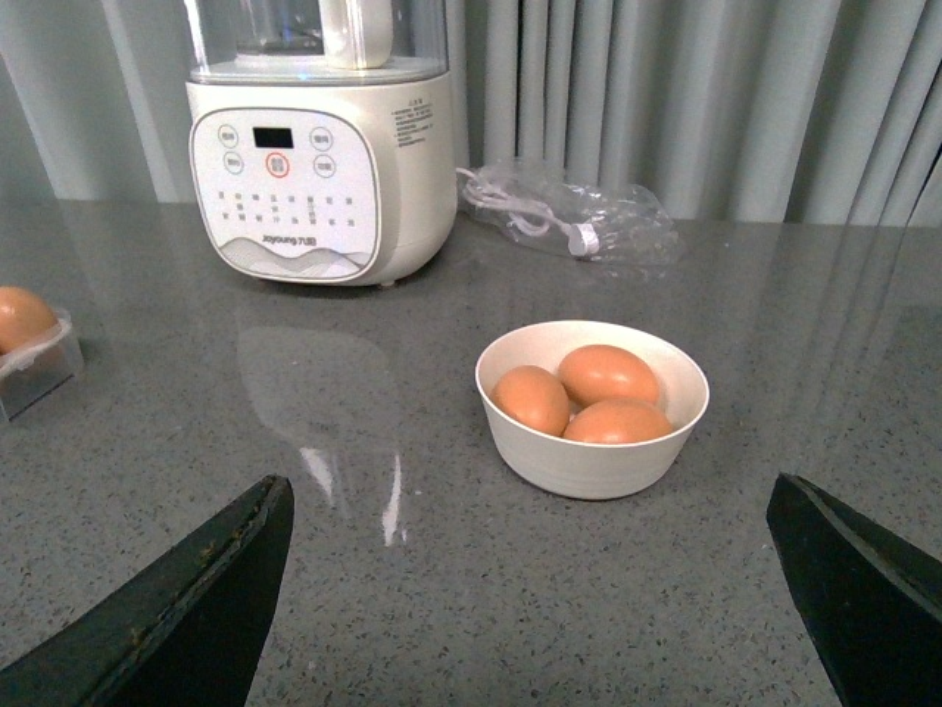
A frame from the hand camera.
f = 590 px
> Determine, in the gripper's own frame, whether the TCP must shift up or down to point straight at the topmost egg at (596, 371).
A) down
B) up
A)
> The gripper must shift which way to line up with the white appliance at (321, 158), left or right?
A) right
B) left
B)
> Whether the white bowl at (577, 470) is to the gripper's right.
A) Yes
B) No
A)
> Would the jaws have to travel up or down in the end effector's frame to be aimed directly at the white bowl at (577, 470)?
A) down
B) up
A)
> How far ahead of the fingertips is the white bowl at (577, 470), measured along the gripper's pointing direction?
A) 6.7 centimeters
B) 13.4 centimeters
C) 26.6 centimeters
B)
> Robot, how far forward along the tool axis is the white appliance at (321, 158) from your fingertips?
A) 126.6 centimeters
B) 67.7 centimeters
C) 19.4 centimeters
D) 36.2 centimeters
D)
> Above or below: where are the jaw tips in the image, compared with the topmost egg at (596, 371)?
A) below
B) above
A)
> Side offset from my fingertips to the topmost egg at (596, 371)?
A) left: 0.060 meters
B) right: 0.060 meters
B)
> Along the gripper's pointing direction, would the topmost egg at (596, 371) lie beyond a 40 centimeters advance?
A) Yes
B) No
B)
